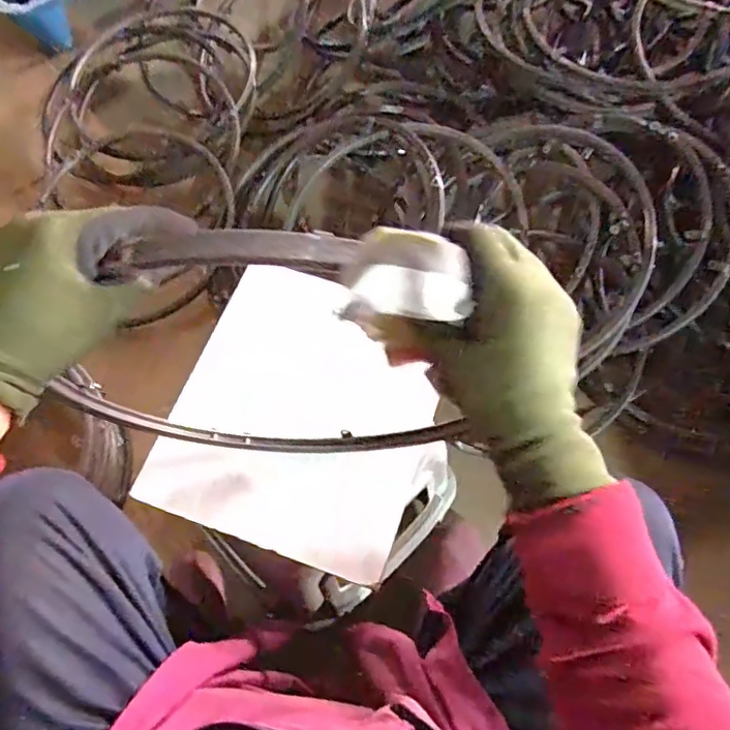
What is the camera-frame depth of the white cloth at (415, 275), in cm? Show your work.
Edges: (341, 276), (471, 276)
Actual size across the line of sight ≈ 6.4 cm
Apparent size = 471 − 341 = 130 px
Focal length ≈ 590 px
Depth = focal length × actual size ÷ apparent size = 590 × 6.4 ÷ 130 = 29.0 cm
